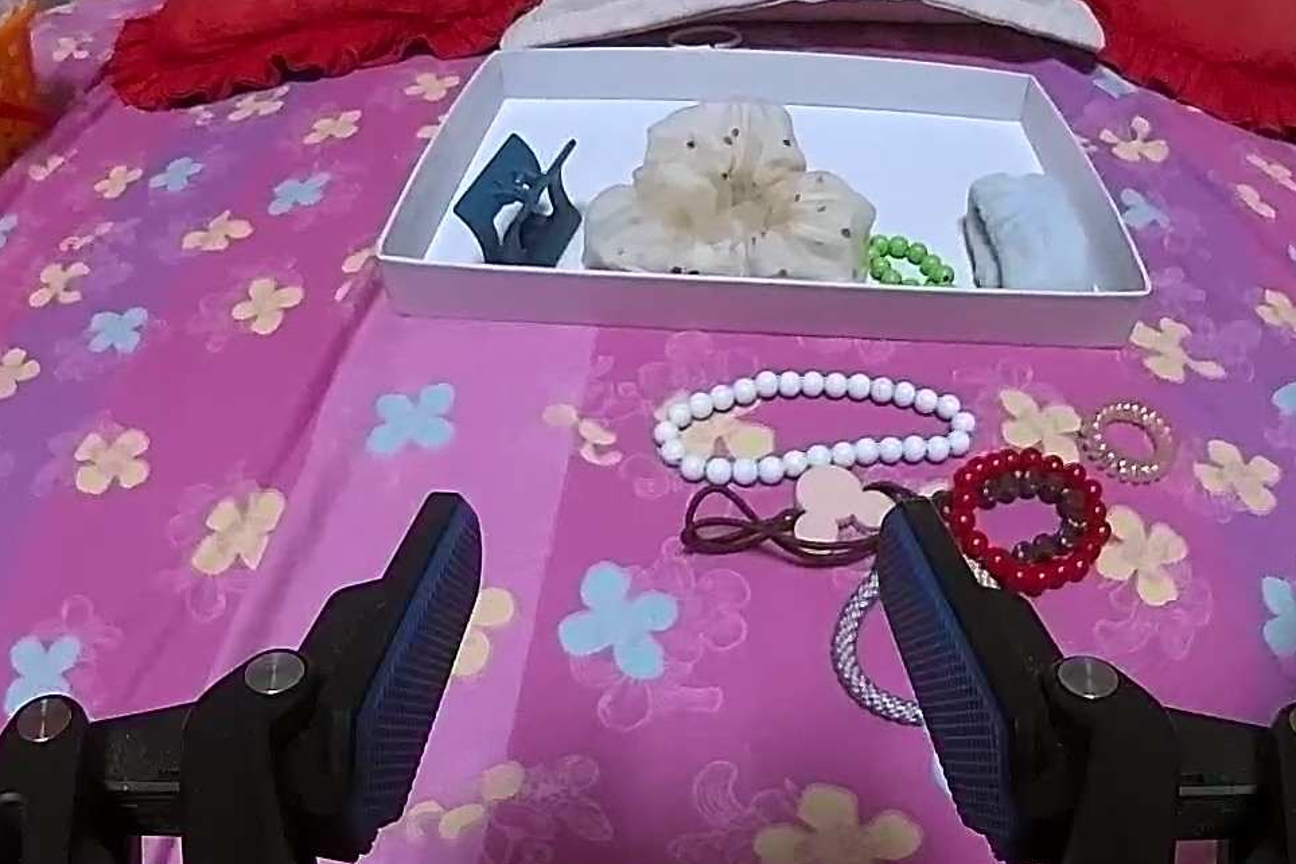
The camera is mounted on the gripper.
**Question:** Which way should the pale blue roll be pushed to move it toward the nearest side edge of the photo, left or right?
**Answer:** right

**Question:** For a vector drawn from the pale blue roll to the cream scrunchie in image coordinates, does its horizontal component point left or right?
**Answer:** left

